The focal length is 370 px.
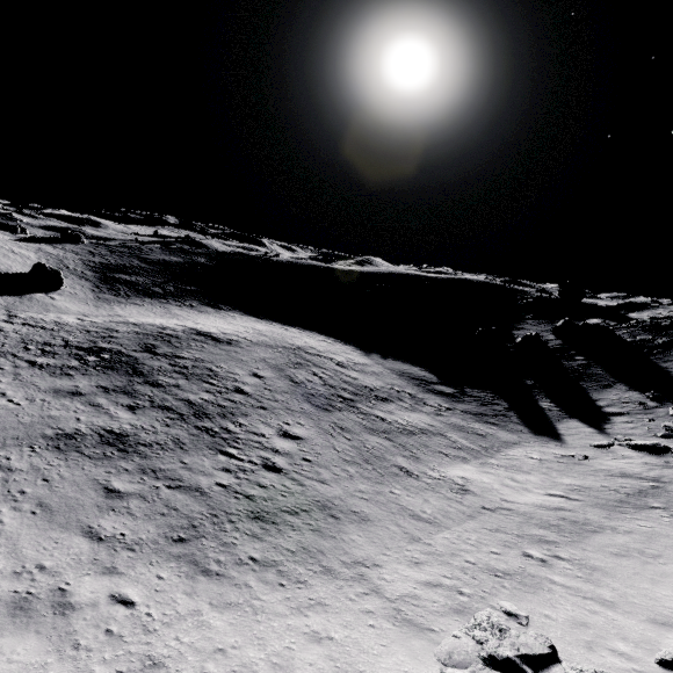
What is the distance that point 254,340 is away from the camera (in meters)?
35.0

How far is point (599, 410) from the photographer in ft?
88.5

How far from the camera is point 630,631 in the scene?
10125 millimetres

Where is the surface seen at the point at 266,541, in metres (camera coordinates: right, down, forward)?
(-2.36, 6.86, 12.64)

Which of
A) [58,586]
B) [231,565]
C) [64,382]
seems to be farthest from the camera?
[64,382]

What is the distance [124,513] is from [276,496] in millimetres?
5379

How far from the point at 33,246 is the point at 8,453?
49.7 m

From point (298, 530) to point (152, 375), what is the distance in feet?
49.9

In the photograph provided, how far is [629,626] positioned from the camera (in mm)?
10314

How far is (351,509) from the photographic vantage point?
1515 cm

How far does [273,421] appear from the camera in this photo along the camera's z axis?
2104cm

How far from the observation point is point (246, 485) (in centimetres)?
1539

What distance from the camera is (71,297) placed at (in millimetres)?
39085

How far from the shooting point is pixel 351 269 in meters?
74.9

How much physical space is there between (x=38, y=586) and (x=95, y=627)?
2.09 meters

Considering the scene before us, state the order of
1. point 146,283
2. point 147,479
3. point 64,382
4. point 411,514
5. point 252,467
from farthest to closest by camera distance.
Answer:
point 146,283 > point 64,382 > point 252,467 > point 411,514 > point 147,479

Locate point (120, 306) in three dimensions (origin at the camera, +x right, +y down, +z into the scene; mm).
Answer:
(-23625, -3234, 40113)

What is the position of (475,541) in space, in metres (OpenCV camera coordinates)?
(5.15, 7.62, 14.14)

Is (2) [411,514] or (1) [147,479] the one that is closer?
(1) [147,479]

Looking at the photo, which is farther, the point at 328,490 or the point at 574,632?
the point at 328,490

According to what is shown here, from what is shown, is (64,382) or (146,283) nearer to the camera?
(64,382)

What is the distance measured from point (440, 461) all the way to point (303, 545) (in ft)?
34.2

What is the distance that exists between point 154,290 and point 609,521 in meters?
50.6
